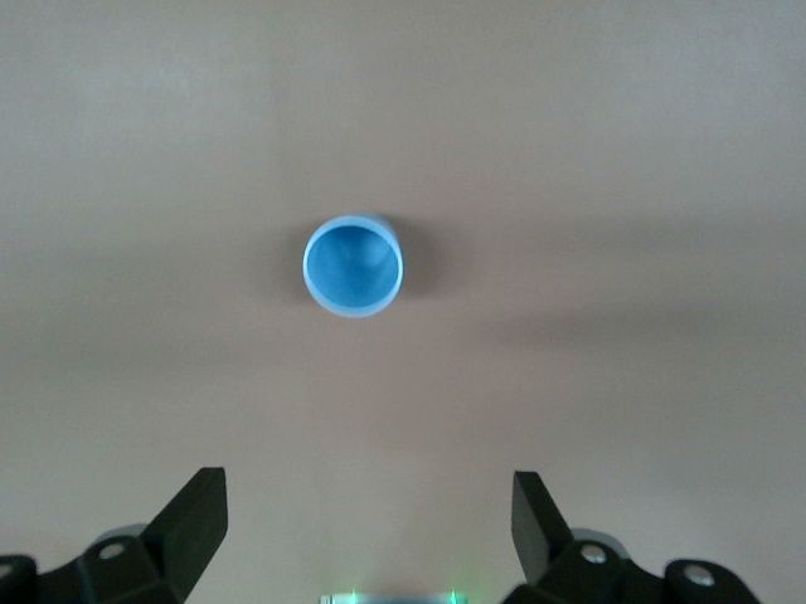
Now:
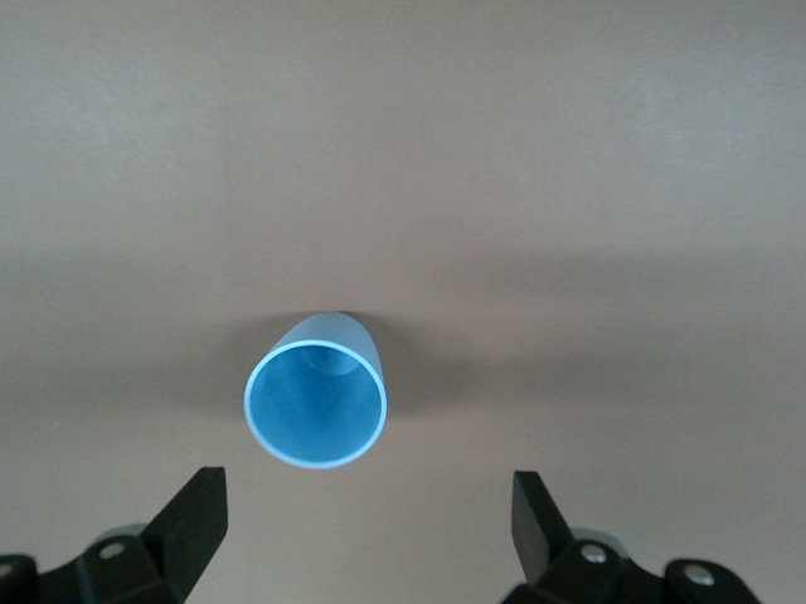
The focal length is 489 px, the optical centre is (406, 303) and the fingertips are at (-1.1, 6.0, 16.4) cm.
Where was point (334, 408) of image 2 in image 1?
[366, 284]
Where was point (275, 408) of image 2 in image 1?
[324, 275]
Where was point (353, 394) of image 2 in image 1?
[379, 275]
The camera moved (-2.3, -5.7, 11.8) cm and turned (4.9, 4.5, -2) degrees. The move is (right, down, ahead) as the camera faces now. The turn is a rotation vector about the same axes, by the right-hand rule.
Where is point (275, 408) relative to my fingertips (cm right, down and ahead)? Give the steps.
In image 1: (324, 275)
Lens distortion: small
Corrected for the turn = (324, 275) rotated by (-4.9, -4.5, 2) degrees = (284, 313)
Parallax in y = 313 - 408 = -95 px
Pixels from centre = 313 - 303 = 10 px
Depth = (focal length * move down - pixels from centre * move ahead) / parallax = (489 * (-5.7) - 10 * 11.8) / (-95) = (-2787.3 - 118) / (-95) = -2905.3 / (-95) = 30.6 cm
Right of the camera = (x - centre x) * depth / focal length = (275 - 406) * 30.6 / 489 = -8.2 cm
Down from the camera = (y - centre y) * depth / focal length = (408 - 303) * 30.6 / 489 = 6.6 cm
From the fingertips = (right, down, depth) - fingertips = (-8.2, 6.6, 30.6) - (-1.1, 6.0, 16.4) = (-7.1, 0.6, 14.2) cm
Would the fingertips close on that exact spot? no
